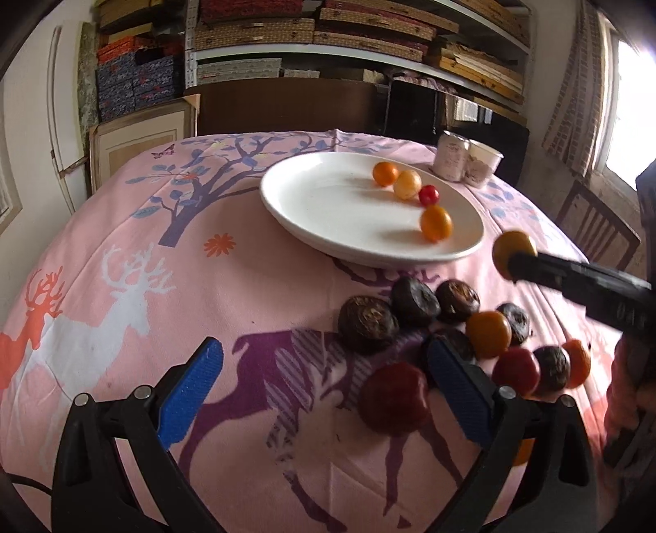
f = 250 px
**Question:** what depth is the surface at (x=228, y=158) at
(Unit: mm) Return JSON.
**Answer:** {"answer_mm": 394}

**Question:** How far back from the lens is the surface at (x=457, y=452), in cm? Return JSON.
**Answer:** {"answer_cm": 10.8}

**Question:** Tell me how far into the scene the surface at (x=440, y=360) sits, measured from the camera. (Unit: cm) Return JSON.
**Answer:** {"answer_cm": 9.8}

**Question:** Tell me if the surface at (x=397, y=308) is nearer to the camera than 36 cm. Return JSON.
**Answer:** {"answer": true}

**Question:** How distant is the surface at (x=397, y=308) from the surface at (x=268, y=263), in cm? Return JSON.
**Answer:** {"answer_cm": 11.3}

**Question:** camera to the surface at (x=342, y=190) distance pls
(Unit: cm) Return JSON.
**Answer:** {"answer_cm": 31.8}

